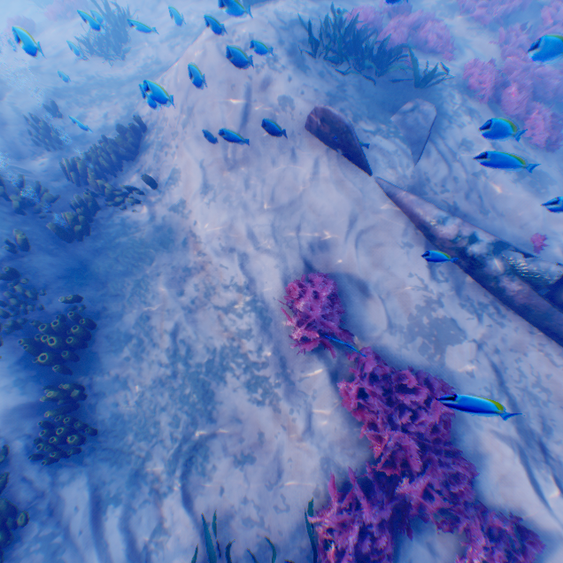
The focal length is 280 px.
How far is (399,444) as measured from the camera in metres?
4.83

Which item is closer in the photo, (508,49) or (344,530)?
(344,530)

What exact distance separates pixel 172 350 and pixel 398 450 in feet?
15.2

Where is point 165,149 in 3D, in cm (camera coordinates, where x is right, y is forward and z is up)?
(-316, 770, 359)

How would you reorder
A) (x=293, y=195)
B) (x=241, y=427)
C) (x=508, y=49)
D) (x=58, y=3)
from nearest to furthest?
(x=241, y=427)
(x=293, y=195)
(x=508, y=49)
(x=58, y=3)

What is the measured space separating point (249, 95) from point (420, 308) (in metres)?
6.40

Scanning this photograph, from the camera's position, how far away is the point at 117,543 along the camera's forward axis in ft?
16.0

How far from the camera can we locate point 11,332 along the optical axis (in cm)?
585

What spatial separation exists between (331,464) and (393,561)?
5.13 feet

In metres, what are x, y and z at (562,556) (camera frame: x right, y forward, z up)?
(4.30, 4.33, -4.21)

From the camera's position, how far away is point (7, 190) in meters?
6.92

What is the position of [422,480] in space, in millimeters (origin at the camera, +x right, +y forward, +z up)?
(2295, 4601, -3234)

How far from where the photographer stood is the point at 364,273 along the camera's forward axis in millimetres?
6010

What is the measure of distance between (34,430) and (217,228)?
17.8ft

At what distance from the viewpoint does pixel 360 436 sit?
5166mm

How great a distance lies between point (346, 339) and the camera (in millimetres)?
5430

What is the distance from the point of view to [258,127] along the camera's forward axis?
22.5ft

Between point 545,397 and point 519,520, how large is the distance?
215 centimetres

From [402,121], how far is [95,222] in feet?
26.9

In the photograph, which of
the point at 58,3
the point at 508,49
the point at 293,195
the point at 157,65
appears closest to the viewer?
the point at 293,195

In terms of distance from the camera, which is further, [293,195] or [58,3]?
[58,3]

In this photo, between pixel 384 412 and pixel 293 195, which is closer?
pixel 384 412

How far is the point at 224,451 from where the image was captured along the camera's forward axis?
5285 mm
